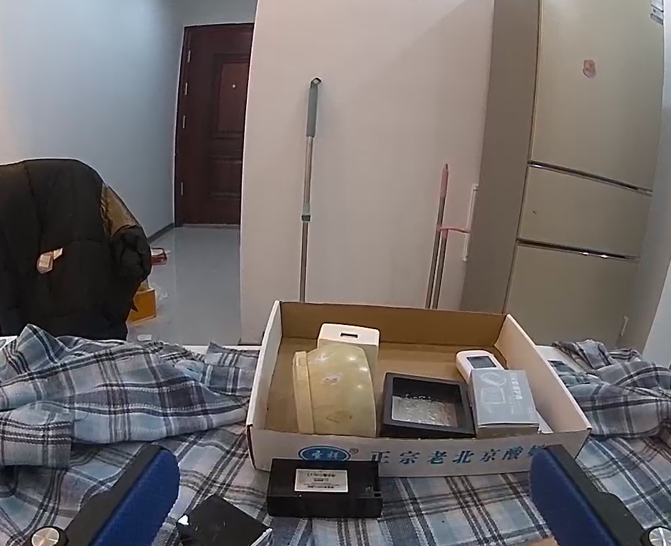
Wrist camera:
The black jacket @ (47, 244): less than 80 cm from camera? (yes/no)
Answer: No.
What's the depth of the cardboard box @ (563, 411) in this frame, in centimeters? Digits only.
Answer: 28.4
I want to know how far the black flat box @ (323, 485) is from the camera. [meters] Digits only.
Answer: 0.222
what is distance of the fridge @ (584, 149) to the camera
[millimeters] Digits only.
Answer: 1126
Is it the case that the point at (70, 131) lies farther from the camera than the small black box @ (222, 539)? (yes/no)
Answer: Yes.
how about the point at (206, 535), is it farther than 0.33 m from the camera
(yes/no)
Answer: No.
